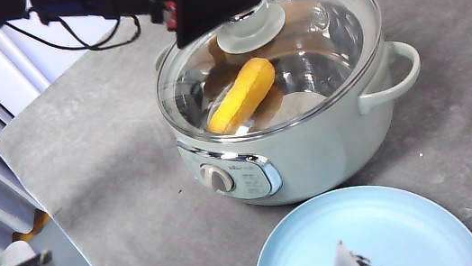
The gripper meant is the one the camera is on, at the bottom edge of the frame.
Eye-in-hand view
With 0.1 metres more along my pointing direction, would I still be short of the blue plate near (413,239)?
yes

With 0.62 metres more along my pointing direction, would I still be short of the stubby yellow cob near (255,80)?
no

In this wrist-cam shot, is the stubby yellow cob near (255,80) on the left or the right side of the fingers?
For alignment with the stubby yellow cob near (255,80), the direction of travel is right.

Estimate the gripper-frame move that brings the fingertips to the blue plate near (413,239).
The TCP reaches the blue plate near (413,239) after a tool-frame translation of 20.3 centimetres right, 11.7 centimetres down and 22.5 centimetres forward.

